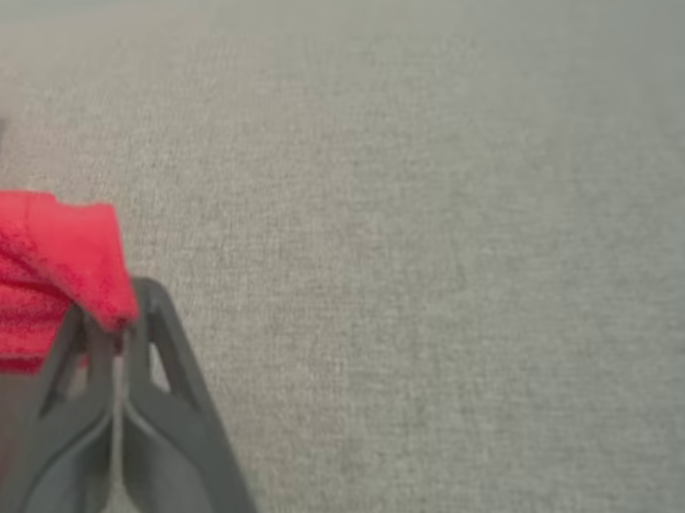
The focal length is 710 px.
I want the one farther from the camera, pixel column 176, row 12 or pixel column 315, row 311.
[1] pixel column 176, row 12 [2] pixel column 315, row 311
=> 1
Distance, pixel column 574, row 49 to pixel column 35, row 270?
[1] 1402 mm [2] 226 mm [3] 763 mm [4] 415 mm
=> 2
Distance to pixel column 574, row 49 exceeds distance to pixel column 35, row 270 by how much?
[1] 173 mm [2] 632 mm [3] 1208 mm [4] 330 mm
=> 1
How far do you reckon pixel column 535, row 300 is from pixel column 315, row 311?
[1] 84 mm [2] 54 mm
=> 2
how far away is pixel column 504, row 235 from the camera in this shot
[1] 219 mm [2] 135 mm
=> 1
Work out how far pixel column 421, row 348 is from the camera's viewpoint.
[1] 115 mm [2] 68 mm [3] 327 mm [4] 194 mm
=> 4
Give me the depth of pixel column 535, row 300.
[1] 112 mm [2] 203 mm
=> 2
